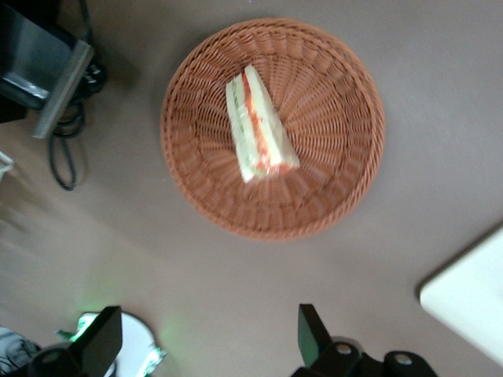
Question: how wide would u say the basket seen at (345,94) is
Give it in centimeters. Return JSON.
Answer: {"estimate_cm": 29.1}

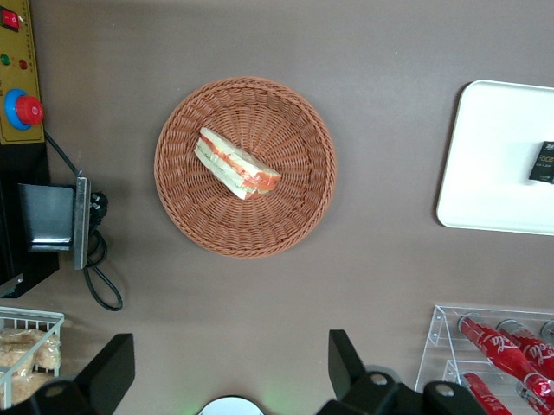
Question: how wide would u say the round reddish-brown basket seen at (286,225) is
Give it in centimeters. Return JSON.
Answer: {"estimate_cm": 29.3}

